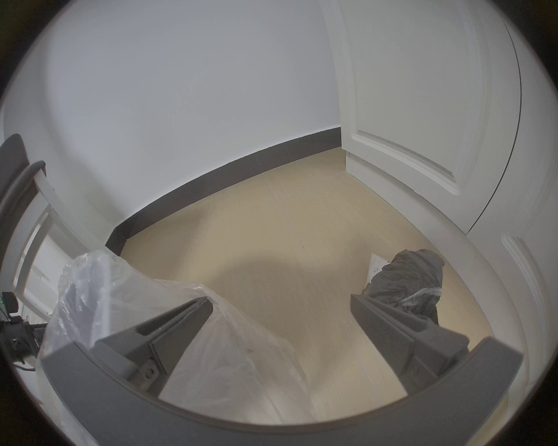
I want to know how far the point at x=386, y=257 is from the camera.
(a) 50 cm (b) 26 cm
(b) 26 cm
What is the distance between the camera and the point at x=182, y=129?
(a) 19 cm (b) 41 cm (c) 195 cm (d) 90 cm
(b) 41 cm
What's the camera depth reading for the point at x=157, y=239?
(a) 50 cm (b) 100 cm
(a) 50 cm
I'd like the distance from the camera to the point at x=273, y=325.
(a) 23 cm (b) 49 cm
(a) 23 cm
